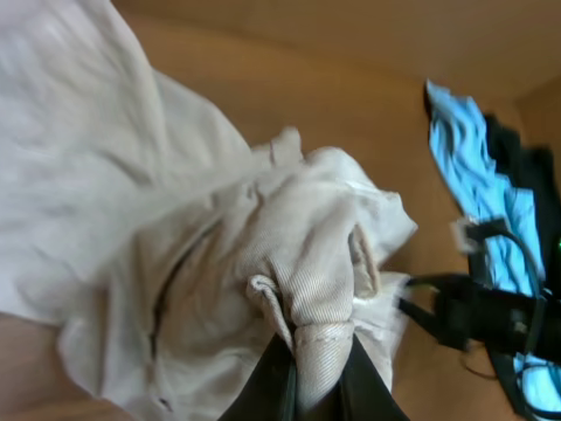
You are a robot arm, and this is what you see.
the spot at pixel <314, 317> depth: 7.8 centimeters
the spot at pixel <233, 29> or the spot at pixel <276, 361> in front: the spot at pixel <276, 361>
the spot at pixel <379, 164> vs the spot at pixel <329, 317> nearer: the spot at pixel <329, 317>
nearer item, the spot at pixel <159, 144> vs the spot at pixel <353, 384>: the spot at pixel <353, 384>
